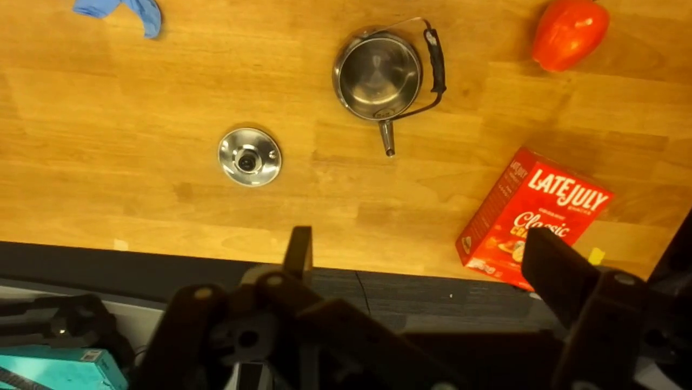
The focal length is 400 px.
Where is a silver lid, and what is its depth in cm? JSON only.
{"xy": [248, 149], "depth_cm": 58.3}
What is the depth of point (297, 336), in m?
0.096
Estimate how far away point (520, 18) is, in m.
0.508
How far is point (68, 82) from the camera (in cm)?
54.9
